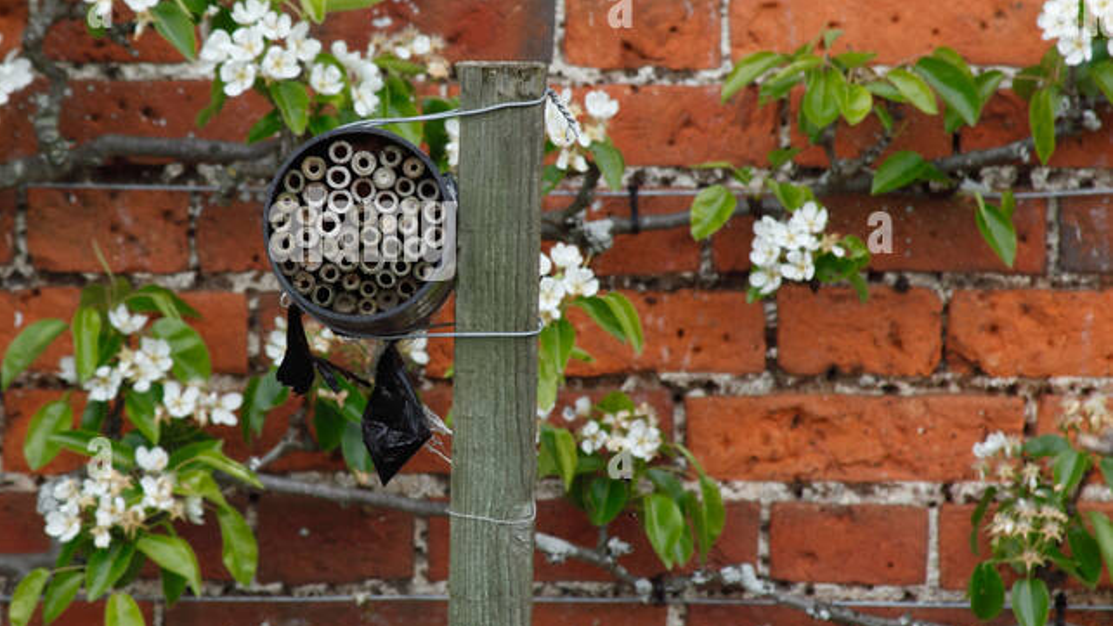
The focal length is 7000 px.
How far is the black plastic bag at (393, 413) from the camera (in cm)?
430.6
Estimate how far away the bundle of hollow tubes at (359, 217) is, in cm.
428.4
